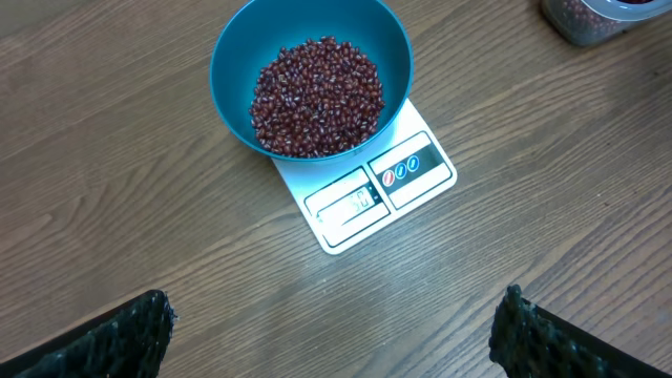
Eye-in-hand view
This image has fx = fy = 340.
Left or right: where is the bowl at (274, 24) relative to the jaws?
Left.
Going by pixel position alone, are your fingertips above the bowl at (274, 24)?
No.
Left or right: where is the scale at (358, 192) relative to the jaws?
Right.
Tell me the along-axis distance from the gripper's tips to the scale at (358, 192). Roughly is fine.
Roughly 23 centimetres.
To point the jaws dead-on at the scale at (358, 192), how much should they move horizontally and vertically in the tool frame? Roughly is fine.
Right 2 centimetres, down 8 centimetres.
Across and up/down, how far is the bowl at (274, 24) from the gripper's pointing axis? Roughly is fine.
Left 6 centimetres, up 7 centimetres.
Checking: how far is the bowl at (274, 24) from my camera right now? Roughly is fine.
Roughly 32 centimetres.
